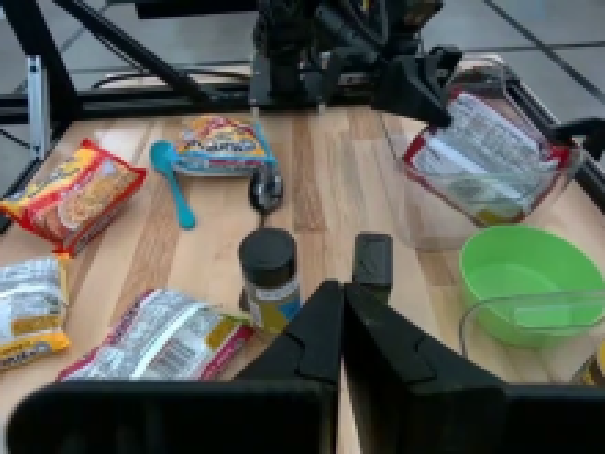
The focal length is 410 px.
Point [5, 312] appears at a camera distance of 356 mm.
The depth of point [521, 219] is 411 mm.
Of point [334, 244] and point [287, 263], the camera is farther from point [334, 244].
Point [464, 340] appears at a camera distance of 359 mm.
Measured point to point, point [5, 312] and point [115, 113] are 422 mm apart.
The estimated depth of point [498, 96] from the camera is 663 mm.
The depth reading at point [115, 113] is 681 mm.
